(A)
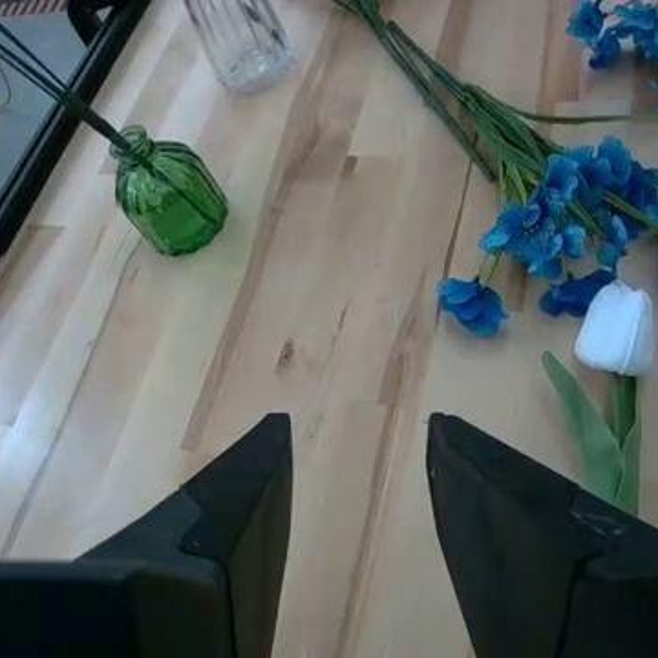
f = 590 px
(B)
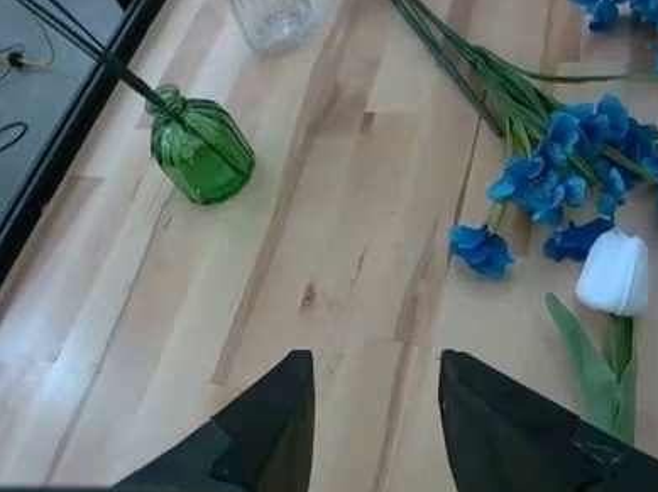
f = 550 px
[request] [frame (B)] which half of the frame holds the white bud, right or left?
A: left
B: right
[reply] B
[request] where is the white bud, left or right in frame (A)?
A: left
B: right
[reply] B
